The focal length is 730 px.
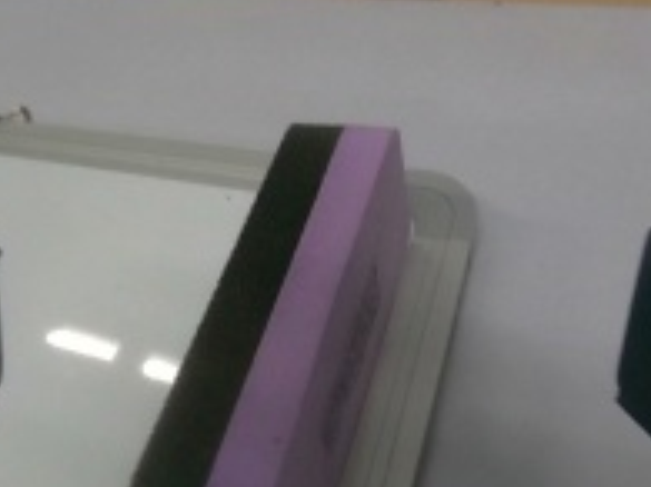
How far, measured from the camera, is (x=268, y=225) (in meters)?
0.173

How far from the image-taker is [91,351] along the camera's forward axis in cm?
21.4

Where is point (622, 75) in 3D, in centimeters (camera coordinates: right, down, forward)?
(10.3, -6.0, 26.8)

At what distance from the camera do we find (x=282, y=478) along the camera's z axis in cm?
14.0

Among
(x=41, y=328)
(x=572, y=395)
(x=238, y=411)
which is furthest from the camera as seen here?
(x=41, y=328)

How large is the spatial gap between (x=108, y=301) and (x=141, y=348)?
2.2 cm

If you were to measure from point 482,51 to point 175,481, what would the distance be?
0.210 metres

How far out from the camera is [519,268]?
225 millimetres

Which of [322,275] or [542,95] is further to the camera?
[542,95]

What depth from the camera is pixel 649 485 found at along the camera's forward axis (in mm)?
184

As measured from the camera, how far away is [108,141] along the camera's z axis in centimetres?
26.7

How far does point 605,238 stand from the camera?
0.227 meters

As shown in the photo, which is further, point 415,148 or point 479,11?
point 479,11

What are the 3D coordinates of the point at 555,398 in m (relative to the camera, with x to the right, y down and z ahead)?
(0.059, 0.040, 0.199)

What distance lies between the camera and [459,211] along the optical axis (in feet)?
0.743

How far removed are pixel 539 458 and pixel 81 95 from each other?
0.229 metres

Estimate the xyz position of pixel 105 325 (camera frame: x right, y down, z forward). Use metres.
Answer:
(-0.068, 0.025, 0.219)

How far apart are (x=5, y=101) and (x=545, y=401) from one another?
0.253 meters

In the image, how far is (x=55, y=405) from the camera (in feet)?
0.672

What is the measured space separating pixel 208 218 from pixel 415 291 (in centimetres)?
7.3

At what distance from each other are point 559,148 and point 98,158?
0.532 feet

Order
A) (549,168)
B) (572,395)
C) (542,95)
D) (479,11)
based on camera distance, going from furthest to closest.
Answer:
(479,11), (542,95), (549,168), (572,395)

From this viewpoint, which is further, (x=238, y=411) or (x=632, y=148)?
(x=632, y=148)
